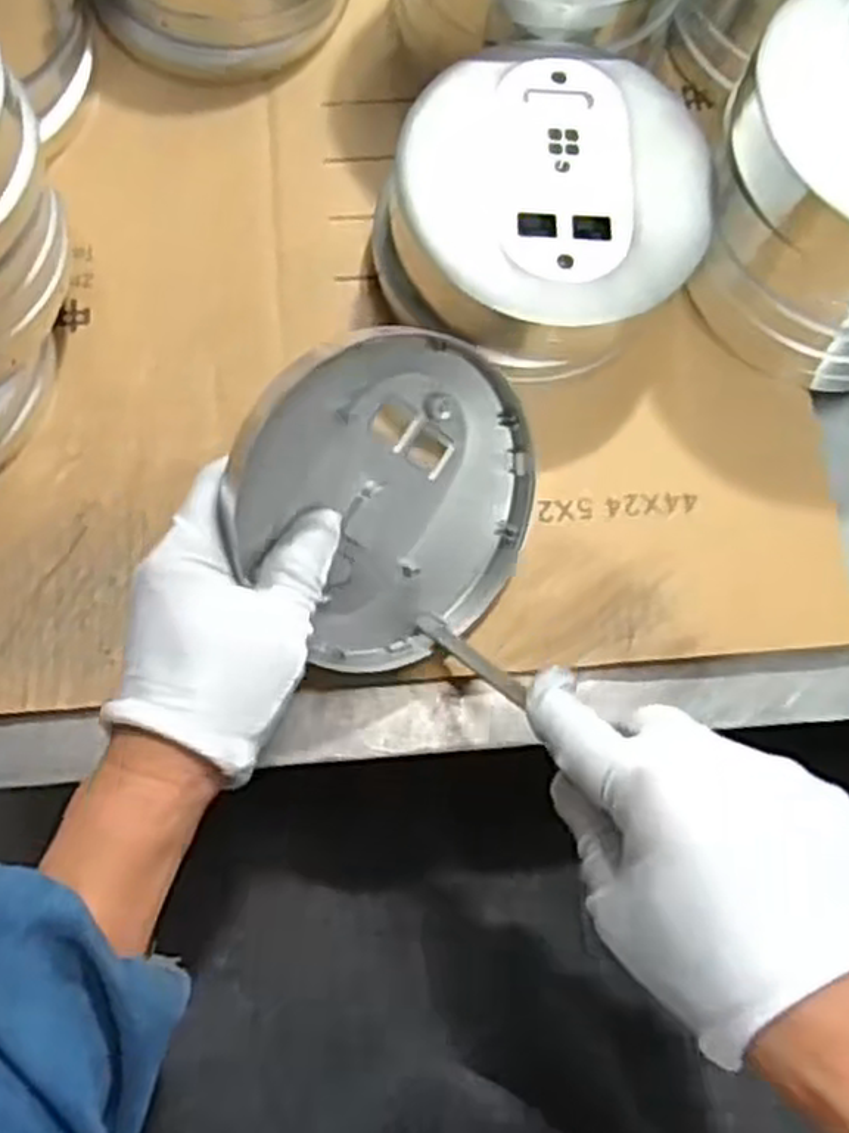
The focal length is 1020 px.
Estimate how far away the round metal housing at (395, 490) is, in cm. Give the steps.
Endpoints: (377, 327), (377, 675)
Actual span ≈ 13.8 cm
Span in pixels = 675 - 327 = 348 px
Depth = focal length × actual span / span in pixels = 1020 × 13.8 / 348 = 40.4 cm
